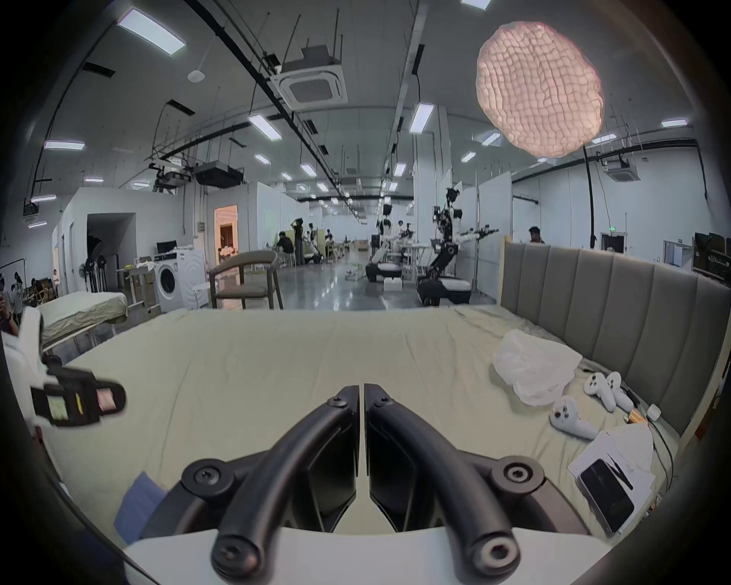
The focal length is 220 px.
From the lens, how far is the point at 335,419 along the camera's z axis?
0.234ft

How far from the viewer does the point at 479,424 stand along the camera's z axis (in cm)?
34.1

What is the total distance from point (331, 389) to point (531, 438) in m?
0.449

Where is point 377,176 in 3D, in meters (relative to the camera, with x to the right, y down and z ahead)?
(0.425, -4.477, 7.548)

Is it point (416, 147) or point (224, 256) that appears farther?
point (224, 256)

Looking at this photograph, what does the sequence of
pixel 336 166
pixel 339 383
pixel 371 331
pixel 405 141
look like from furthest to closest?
pixel 336 166
pixel 405 141
pixel 371 331
pixel 339 383

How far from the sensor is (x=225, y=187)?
5.985 m

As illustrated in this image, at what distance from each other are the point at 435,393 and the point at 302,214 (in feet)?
26.796

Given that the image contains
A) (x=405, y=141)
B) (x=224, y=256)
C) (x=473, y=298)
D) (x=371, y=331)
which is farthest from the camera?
(x=224, y=256)

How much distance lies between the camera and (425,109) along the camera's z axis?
116.59 inches

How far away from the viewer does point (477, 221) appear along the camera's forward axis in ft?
10.260

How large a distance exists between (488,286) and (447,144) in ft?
15.670

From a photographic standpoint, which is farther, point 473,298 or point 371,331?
point 473,298

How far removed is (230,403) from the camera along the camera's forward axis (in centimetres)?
38.5

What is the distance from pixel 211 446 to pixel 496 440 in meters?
0.526

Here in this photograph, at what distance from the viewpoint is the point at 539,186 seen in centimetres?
593.1

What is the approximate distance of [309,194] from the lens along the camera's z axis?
7.474 meters

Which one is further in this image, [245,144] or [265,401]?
[245,144]

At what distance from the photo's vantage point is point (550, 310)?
660 mm

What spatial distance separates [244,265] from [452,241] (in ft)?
7.822

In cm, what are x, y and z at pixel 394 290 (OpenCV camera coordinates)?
(47.3, -3.9, 356.2)

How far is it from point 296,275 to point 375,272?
226.0 cm

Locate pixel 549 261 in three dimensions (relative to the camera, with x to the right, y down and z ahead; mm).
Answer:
(738, -128, 661)
